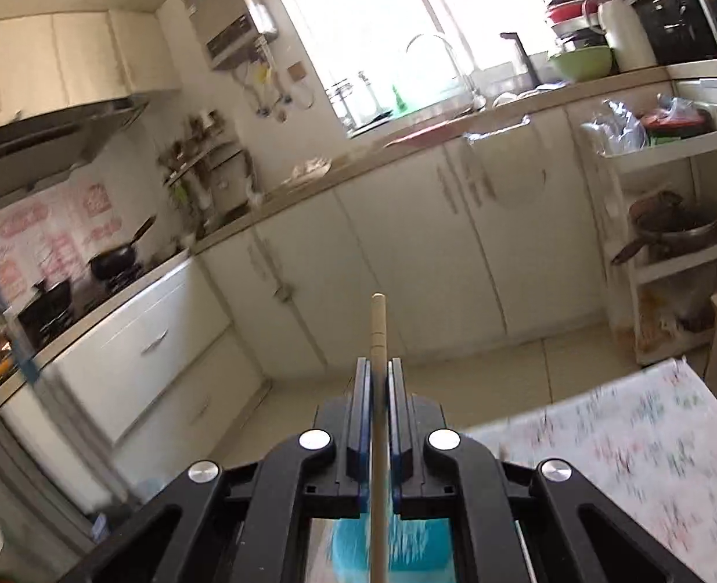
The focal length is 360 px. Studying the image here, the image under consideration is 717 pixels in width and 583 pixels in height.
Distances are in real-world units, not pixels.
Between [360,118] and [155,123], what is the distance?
1284mm

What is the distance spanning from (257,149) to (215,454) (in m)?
1.435

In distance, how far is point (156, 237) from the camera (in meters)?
1.802

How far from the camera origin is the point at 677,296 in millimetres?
694

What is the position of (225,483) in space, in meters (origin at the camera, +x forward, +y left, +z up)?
(0.070, 0.031, -0.044)

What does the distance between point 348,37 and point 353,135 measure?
1.588 ft

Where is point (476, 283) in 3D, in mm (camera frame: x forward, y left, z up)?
(1095, -376, 23)

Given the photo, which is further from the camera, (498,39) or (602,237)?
(498,39)

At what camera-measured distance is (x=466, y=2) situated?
43.71 inches

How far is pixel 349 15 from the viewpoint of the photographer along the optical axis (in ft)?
4.199

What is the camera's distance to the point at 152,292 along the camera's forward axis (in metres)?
1.176

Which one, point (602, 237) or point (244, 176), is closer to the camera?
point (602, 237)

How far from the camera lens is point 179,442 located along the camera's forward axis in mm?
1138

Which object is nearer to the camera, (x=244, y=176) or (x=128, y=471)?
(x=128, y=471)

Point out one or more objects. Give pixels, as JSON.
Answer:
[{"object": "small table", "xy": [670, 475]}, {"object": "wooden chopstick", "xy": [378, 417]}, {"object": "blurred teal basket", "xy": [397, 573]}]

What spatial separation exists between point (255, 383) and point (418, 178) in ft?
3.812

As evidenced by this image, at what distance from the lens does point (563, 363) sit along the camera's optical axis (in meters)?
0.981

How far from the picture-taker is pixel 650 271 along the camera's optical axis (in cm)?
63.8
